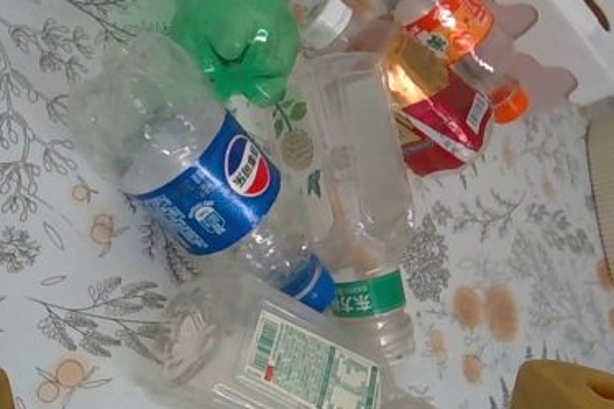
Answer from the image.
Q: Any idea how wide the white label at column 319, row 376 is? Measure in centimeters. Round it.
A: 3 cm
Q: Camera distance of the green bottle at column 235, row 23? Measure in centimeters. Round it.
A: 29 cm
Q: What distance separates the white label at column 319, row 376 from the camera? Measure in centimeters. Round it.
A: 27 cm
Q: Depth reading at the Pepsi bottle at column 155, row 130? Measure in centimeters. Round it.
A: 25 cm
Q: Say the depth of the blue label at column 210, row 206. Measure in centimeters. Round it.
A: 27 cm
